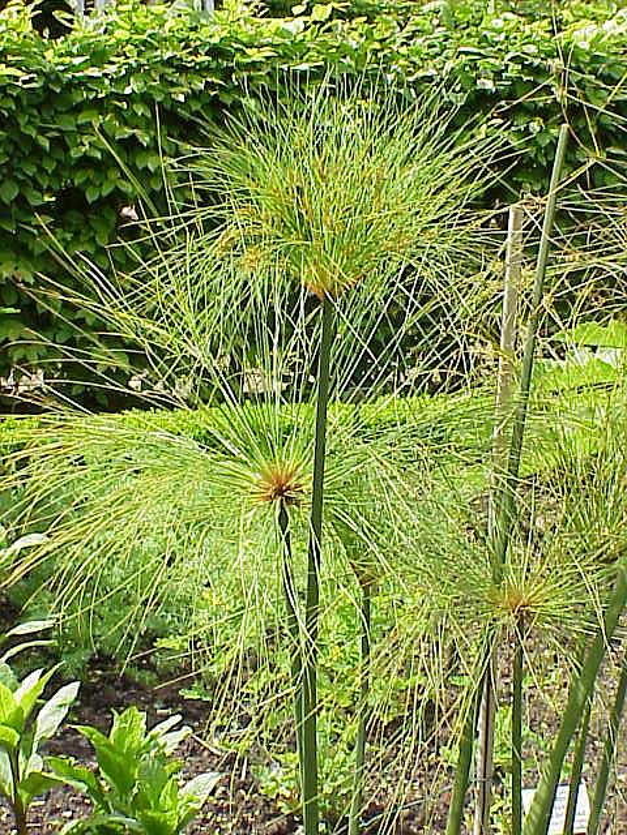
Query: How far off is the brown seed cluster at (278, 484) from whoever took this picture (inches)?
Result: Approximately 108.9 inches.
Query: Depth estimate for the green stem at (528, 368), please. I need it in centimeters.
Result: About 279.8 centimeters.
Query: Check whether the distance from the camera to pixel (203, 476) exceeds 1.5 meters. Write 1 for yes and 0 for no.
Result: 1
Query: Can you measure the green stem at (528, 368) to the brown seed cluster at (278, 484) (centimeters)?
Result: They're about 47.1 centimeters apart.
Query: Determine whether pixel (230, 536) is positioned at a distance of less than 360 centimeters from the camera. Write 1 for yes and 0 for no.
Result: 1
